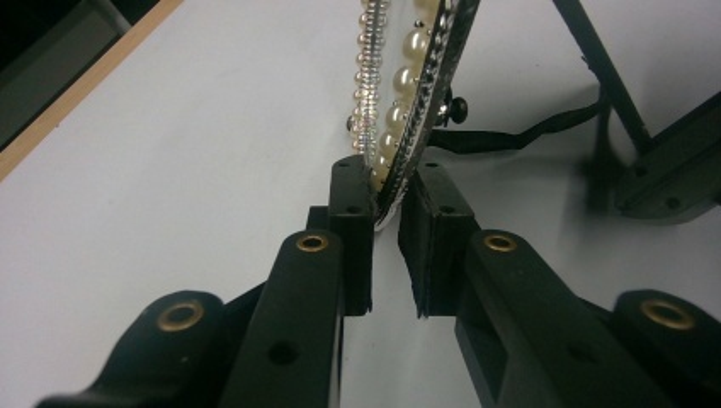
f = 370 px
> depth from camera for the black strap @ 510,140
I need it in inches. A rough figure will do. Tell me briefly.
Maybe 6 in.
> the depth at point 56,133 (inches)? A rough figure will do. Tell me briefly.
I'd say 11 in.
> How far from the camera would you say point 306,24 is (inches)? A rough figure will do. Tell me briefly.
About 11 in.
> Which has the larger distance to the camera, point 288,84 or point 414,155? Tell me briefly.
Farther: point 288,84
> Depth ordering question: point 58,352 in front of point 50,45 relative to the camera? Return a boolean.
True
